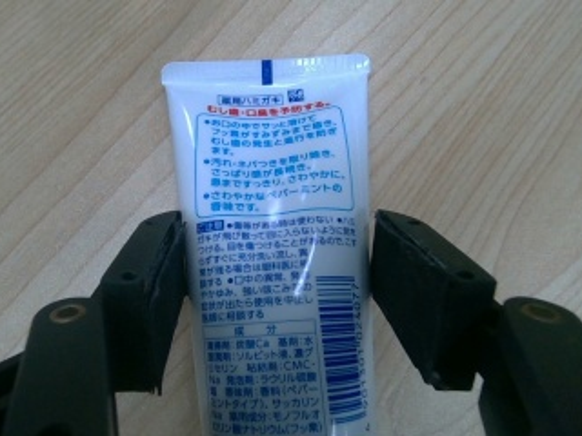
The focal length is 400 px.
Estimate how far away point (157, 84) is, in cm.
12.3
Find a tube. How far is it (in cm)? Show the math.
Pixel: (277, 246)
Endpoints: (187, 248), (367, 245)
Size in pixels = sqrt((367 - 187)^2 + (248 - 245)^2) = 180 px
Real size: about 3.9 cm
Depth = focal length * real size / size in pixels = 400 * 3.9 / 180 = 8.7 cm
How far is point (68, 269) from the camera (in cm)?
11.8
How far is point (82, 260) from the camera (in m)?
0.119
